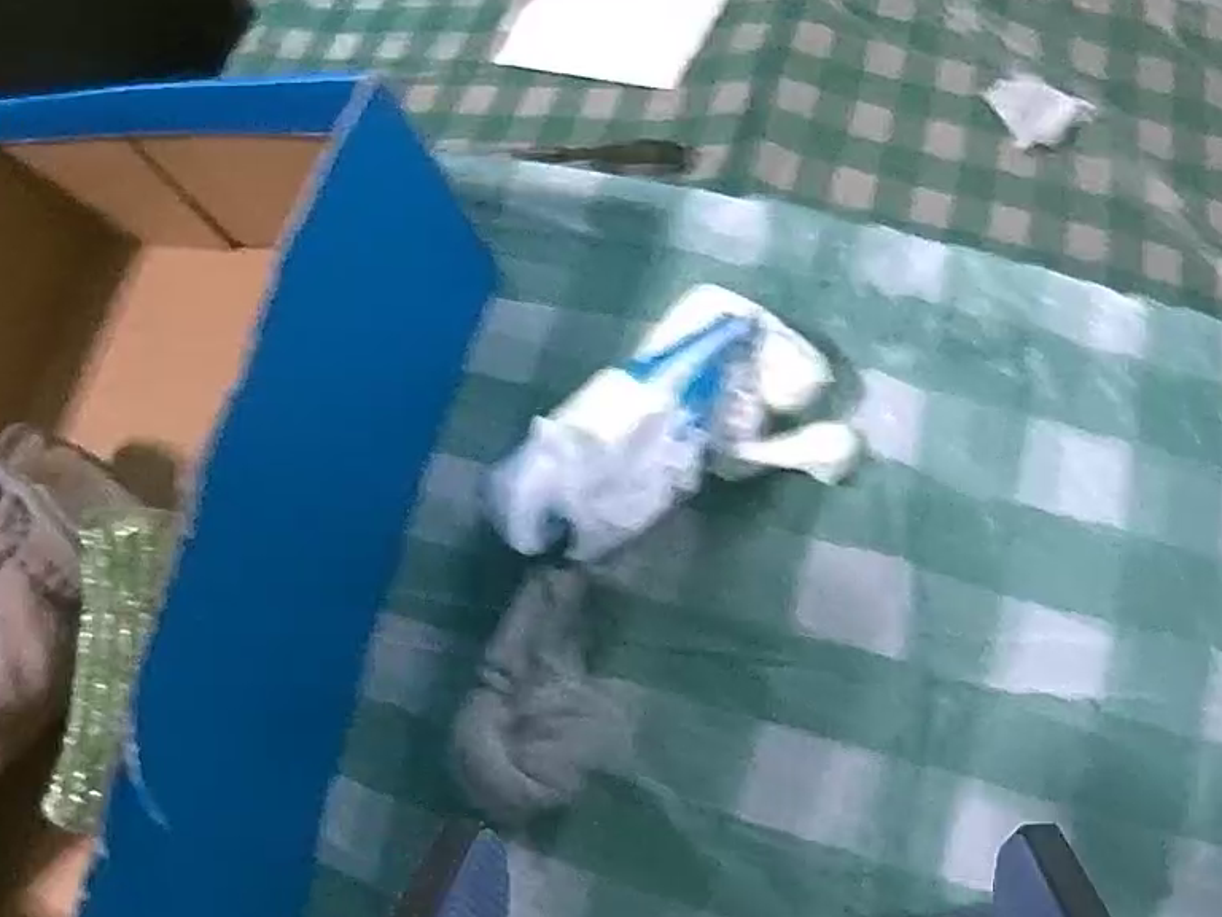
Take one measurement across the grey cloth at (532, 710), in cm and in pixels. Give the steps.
Physical size ≈ 6.2 cm
Opposite edges: (512, 599), (551, 809)
Size in the image = √((551 - 512)² + (809 - 599)²) = 214 px
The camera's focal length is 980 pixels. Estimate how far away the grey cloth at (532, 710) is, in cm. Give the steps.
Distance = focal length · physical size / size in the image = 980 · 6.2 / 214 = 28.4 cm
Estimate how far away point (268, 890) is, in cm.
26.6
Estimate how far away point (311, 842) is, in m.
0.290
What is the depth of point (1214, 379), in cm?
29.9
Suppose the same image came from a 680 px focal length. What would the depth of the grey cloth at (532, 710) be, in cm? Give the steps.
Distance = focal length · physical size / size in the image = 680 · 6.2 / 214 = 19.7 cm
